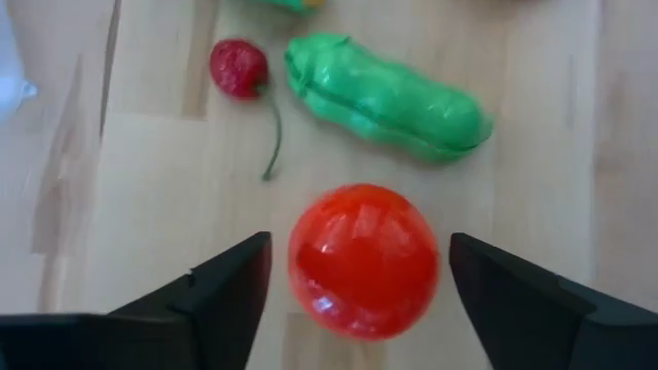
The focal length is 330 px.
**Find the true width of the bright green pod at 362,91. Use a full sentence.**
The bright green pod at 362,91 has a width of 3.2 centimetres.

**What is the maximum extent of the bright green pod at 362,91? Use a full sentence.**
The maximum extent of the bright green pod at 362,91 is roughly 8.5 centimetres.

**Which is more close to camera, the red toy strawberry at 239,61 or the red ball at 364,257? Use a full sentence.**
Of the red toy strawberry at 239,61 and the red ball at 364,257, the shallower in depth is the red ball.

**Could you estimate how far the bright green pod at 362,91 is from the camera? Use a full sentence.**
Along the camera's viewing axis, the bright green pod at 362,91 is 12.4 centimetres out.

